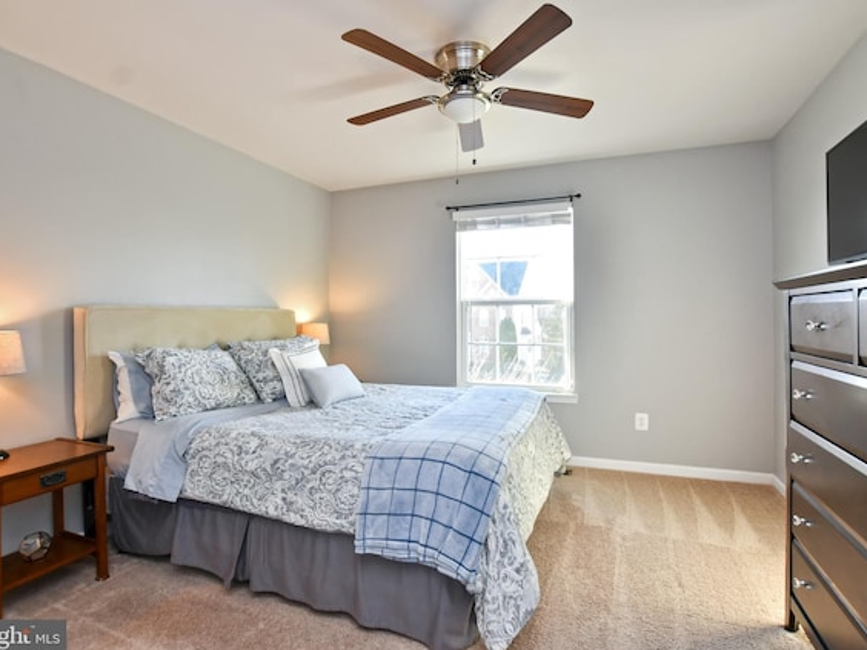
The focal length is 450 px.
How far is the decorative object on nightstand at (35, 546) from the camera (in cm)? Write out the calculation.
Opposite edges: (19, 545), (50, 545)
Real span ≈ 14.4 cm
Span in the image = 50 - 19 = 31 px
Depth = focal length · real span / span in the image = 450 · 14.4 / 31 = 209.0 cm
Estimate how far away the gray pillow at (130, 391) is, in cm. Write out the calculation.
Opposite edges: (126, 352), (134, 419)
Real span ≈ 36.5 cm
Span in the image = √((134 - 126)² + (419 - 352)²) = 67 px
Depth = focal length · real span / span in the image = 450 · 36.5 / 67 = 245.1 cm
